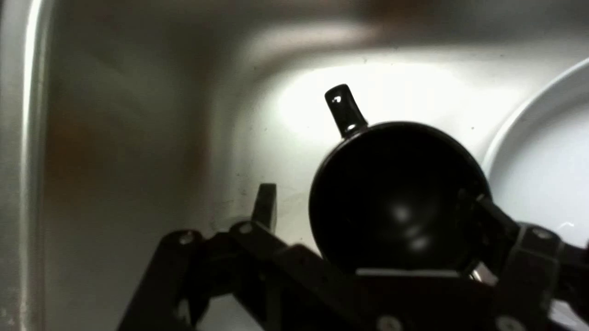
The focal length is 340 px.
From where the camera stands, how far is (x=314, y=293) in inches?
3.15

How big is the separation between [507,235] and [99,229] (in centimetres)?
22.3

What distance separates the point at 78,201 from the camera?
0.656 feet

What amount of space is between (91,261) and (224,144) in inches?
5.33

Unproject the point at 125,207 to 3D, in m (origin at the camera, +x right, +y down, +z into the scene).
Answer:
(-0.119, 0.028, 0.235)

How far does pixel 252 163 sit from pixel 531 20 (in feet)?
0.772

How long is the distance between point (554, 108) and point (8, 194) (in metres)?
0.332

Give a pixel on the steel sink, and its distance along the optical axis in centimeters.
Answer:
(115, 138), 21.9 centimeters

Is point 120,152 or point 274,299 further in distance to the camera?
point 120,152

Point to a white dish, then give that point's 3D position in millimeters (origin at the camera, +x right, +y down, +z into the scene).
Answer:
[547, 161], at (179, -4, 241)

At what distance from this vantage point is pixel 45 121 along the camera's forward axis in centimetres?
17.7

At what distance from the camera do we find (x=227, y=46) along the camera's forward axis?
0.916 feet

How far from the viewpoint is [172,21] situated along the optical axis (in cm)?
23.7

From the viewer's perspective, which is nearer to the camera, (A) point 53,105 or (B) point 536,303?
(B) point 536,303

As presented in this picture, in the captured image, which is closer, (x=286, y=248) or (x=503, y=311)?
(x=503, y=311)

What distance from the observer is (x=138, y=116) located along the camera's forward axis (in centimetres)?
23.5

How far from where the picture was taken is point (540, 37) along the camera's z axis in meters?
0.237

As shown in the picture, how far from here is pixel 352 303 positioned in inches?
2.93

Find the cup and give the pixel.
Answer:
(395, 197)

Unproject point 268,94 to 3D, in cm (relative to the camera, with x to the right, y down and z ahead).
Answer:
(-2.4, -6.3, 29.0)
